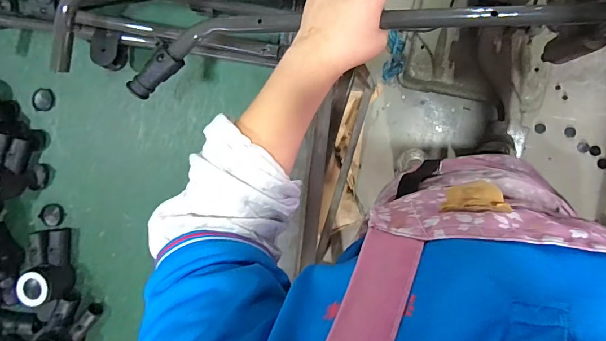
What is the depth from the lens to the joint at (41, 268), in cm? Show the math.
Opposite edges: (41, 230), (41, 307)
Actual size parallel to the image plane ≈ 11.3 cm
Apparent size = 307 − 230 = 77 px
Focal length ≈ 390 px
Distance = focal length × actual size ÷ apparent size = 390 × 11.3 ÷ 77 = 57.2 cm
